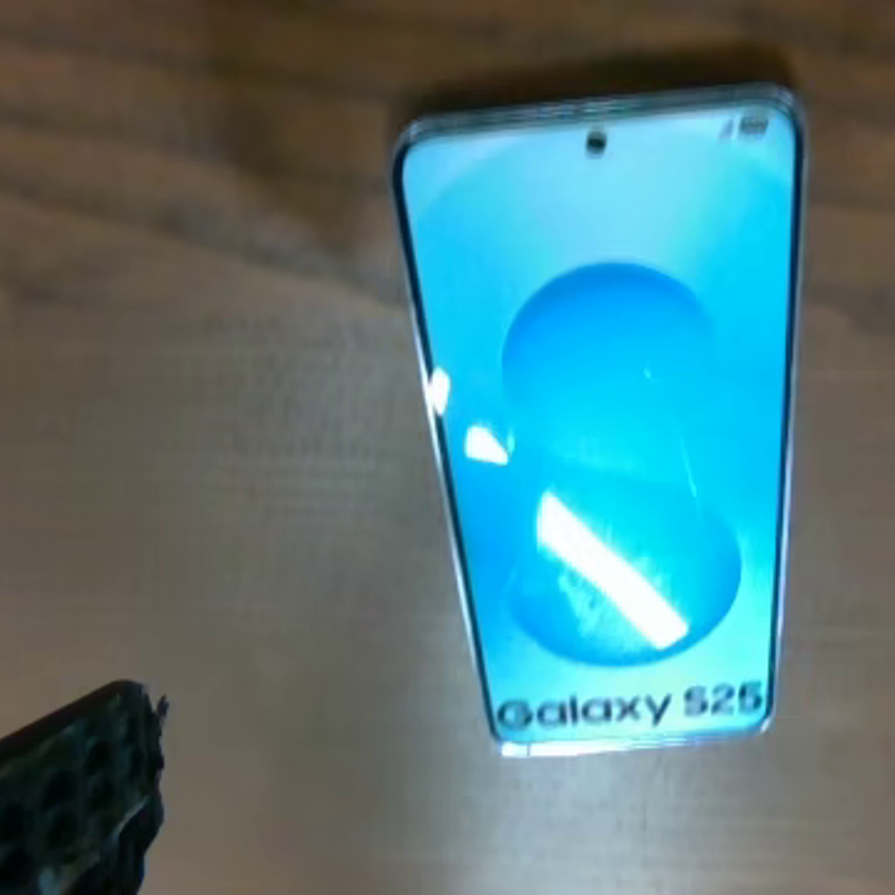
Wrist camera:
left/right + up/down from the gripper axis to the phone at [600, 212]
Move the gripper 0.010 metres right and 0.048 metres up.
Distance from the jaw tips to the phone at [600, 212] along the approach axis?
Roughly 0.071 metres.
